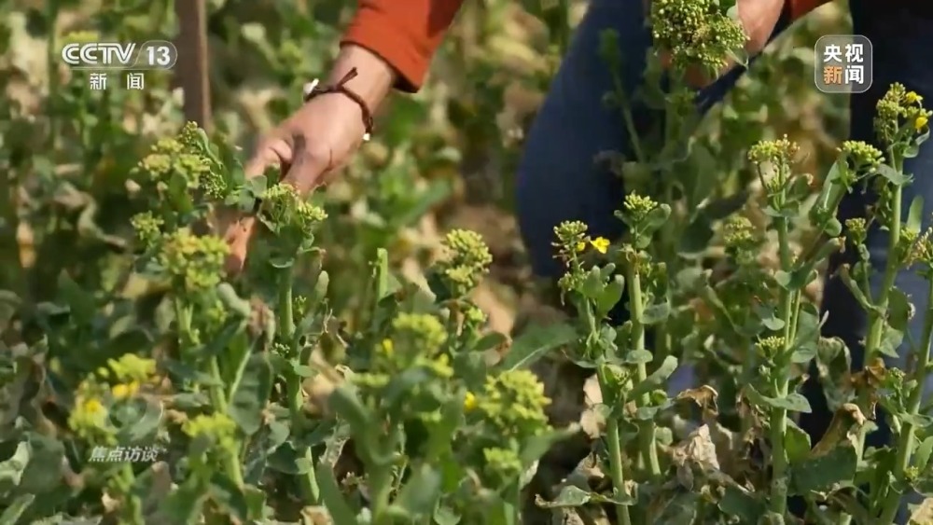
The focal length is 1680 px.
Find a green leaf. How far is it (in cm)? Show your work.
Position in the image: (583, 499)
Endpoints: (537, 502), (633, 498)
Size in pixels = sqrt((633 - 537)**2 + (502 - 498)**2) = 96 px
Real size ~ 7.6 cm
Distance = focal length * real size / size in pixels = 1680 * 7.6 / 96 = 133.0 cm
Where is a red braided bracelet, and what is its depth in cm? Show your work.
Position in the image: (345, 91)
Endpoints: (315, 79), (371, 117)
Size in pixels = sqrt((371 - 315)**2 + (117 - 79)**2) = 68 px
Real size ~ 6.2 cm
Distance = focal length * real size / size in pixels = 1680 * 6.2 / 68 = 153.2 cm
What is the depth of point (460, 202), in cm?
177.4
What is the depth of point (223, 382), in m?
1.218
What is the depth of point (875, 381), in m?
1.361
